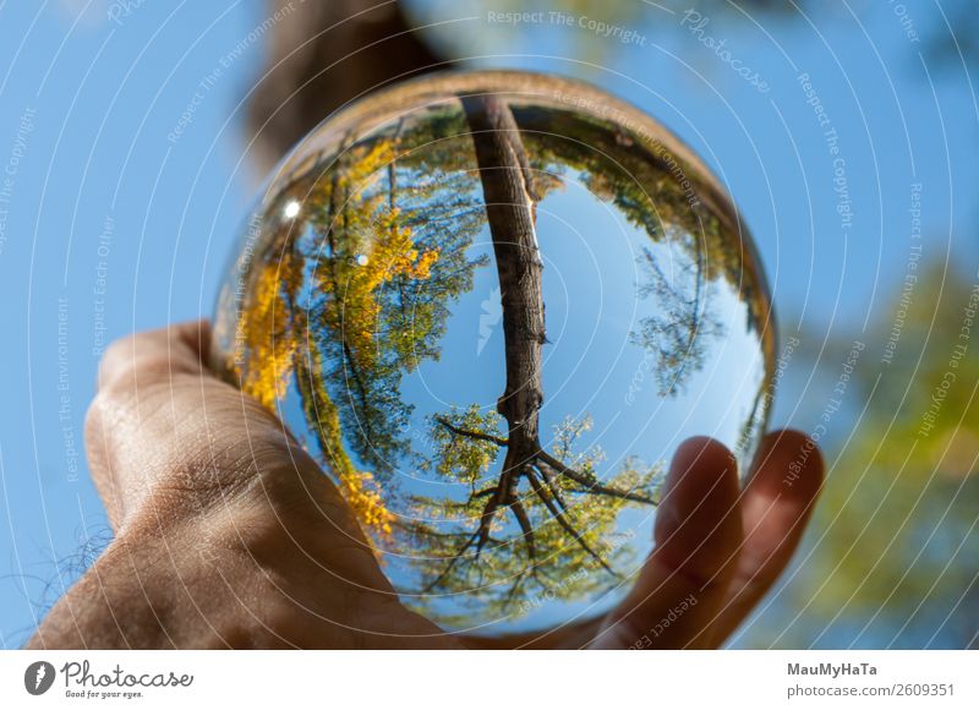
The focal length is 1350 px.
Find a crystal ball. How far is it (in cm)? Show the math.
Position in the image: (502, 337)
Opposite edges: (384, 92), (619, 601)
Apparent span = √((619 - 384)² + (601 - 92)²) = 561 px
Actual span ≈ 9.0 cm
Distance = focal length · actual span / apparent span = 1350 · 9.0 / 561 = 21.7 cm
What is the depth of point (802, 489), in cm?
26.2
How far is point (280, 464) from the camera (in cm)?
23.4
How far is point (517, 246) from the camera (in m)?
0.208
